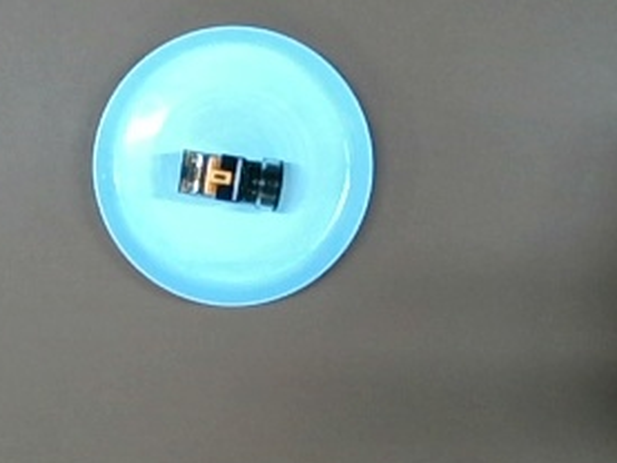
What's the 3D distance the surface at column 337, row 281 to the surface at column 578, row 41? 9.1 inches
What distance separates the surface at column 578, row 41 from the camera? 23.6 inches
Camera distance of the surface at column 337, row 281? 23.5 inches
